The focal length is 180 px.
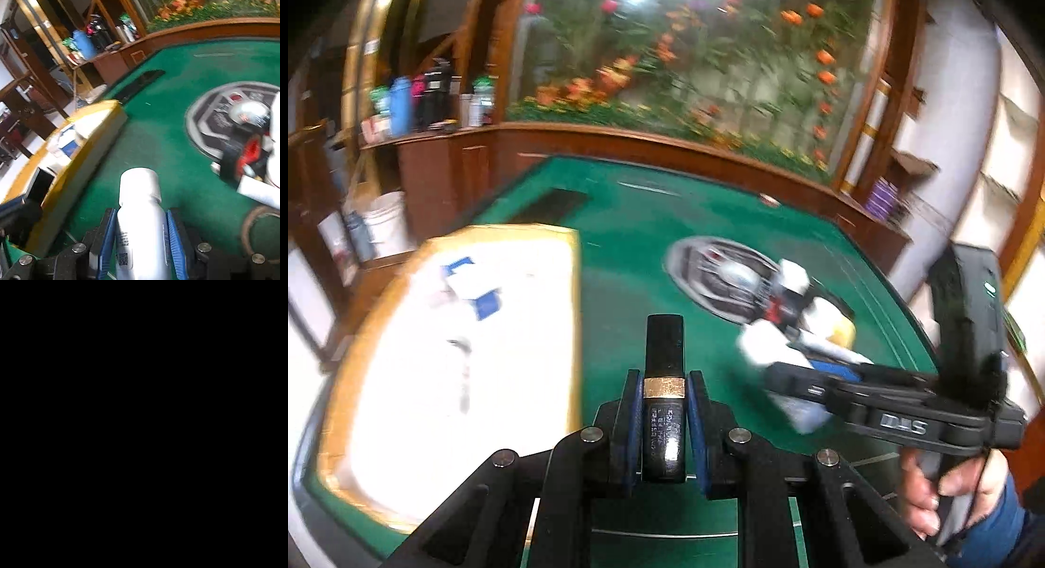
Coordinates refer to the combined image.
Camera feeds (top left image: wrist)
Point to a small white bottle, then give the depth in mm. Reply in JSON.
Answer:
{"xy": [141, 220], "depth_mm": 96}

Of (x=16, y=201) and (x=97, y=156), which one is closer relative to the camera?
(x=16, y=201)

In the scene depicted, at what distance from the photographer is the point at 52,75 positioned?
351.9 centimetres

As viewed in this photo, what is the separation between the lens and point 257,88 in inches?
9.99

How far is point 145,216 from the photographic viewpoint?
0.322 feet

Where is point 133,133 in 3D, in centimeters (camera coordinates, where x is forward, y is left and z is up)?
(29.8, 1.0, 1.0)

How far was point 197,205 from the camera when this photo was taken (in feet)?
0.532

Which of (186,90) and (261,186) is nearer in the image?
(261,186)

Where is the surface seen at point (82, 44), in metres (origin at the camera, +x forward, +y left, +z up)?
(1.608, 0.574, 0.994)

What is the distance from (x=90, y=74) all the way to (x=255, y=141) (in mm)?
2189

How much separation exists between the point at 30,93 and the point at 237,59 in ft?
15.300

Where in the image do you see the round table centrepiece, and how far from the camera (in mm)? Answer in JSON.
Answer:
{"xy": [207, 120], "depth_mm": 246}

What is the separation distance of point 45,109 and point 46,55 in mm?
1274

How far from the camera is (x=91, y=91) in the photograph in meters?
2.170

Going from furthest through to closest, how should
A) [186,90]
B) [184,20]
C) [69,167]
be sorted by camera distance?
[184,20] → [186,90] → [69,167]

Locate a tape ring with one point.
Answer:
(271,235)

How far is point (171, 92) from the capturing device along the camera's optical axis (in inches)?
14.04

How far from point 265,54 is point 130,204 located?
1.521 feet

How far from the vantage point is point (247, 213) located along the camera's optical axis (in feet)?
0.433

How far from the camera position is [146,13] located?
1.241m
